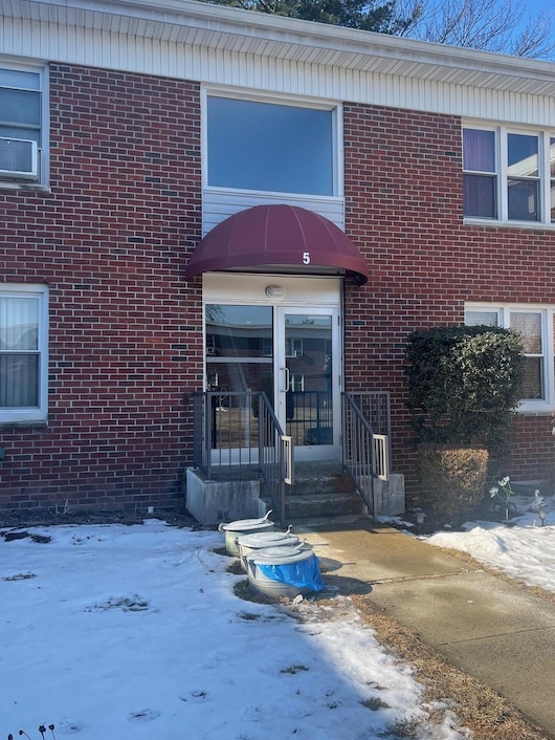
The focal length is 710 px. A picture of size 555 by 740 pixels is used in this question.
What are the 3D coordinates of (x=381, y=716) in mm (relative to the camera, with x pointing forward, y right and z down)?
(3616, 531, 1763)

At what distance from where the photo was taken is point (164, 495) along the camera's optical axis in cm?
882

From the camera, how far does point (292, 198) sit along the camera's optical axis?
31.6 ft

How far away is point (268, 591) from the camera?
5.49 metres

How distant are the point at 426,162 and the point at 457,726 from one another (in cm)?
844

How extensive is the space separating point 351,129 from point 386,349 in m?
3.15

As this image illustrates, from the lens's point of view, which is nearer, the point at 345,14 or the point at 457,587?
the point at 457,587

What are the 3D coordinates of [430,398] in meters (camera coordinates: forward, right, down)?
(8.87, 1.93, 0.36)

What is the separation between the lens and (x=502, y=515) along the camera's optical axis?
8719mm

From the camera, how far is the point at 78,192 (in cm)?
871

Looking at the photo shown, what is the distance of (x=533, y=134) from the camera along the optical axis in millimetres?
11143

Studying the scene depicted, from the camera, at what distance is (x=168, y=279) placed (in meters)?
9.01

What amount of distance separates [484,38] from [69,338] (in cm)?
2158

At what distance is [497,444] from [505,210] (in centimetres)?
399

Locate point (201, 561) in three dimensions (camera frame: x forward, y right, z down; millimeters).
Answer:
(6360, -677, 1708)

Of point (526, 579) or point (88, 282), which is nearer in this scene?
point (526, 579)

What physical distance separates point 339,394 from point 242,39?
482 cm

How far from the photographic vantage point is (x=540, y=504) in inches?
332

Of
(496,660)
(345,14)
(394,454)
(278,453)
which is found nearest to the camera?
(496,660)

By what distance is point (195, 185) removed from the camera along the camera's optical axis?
9177mm

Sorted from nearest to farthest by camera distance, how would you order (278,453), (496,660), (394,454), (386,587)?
(496,660) < (386,587) < (278,453) < (394,454)

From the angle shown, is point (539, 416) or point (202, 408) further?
point (539, 416)

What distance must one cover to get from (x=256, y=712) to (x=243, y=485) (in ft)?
14.6
